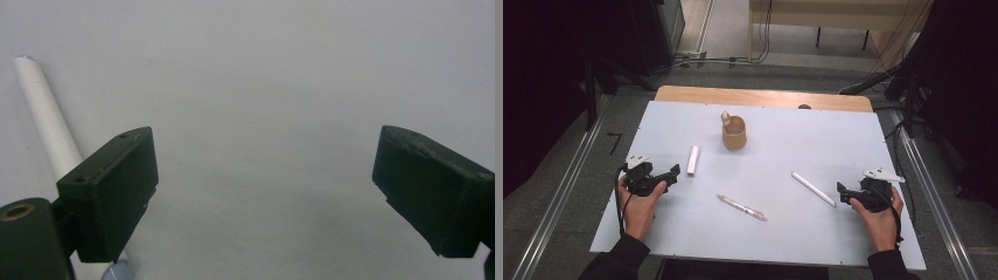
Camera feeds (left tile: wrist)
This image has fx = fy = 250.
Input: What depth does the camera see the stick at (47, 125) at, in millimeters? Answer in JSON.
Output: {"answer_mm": 128}
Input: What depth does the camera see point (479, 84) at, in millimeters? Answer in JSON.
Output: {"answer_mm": 160}
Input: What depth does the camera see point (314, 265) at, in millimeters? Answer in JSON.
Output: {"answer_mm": 108}
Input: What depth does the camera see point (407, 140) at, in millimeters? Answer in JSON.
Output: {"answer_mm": 77}
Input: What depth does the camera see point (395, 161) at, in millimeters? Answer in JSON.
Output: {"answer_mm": 81}
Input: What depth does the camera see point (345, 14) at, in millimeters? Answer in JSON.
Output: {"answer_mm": 191}
